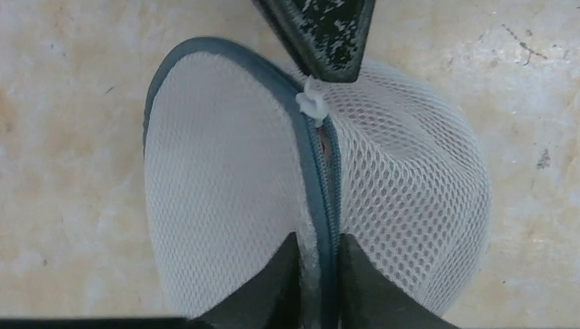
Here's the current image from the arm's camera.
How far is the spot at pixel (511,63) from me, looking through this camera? 24.8 cm.
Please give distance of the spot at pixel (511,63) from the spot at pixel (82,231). 29.9 cm.
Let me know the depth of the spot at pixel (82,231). 30.8 cm.
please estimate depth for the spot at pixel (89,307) 30.3 cm.
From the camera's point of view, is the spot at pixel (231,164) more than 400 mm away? Nope.
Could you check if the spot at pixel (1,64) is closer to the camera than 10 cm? Nope.
